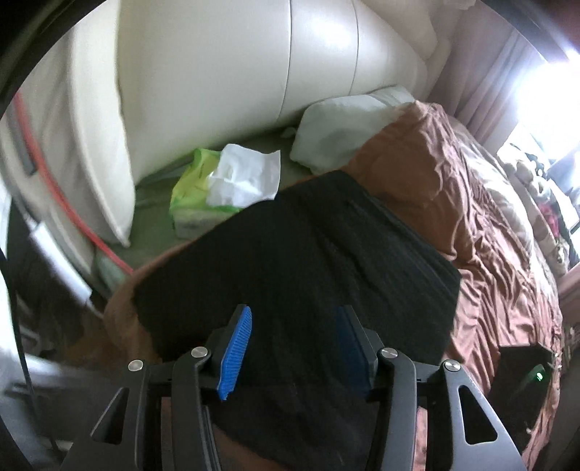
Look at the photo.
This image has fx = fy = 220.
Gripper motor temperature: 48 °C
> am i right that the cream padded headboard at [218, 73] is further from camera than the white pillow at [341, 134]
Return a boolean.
False
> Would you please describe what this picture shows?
A black garment lies spread over brown bedding on a bed with a cream padded headboard, near a green pack of tissues and a pale pillow, with gripper fingers in the foreground.
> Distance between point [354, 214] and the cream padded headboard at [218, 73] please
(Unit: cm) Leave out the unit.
23.5
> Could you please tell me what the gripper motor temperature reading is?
The gripper motor temperature reading is 48 °C.
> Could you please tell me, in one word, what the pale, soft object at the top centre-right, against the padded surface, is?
Pillow
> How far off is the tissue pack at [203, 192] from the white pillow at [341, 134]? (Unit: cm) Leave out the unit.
25.1
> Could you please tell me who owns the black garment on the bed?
I'm afraid I can't tell who owns it from the photo.
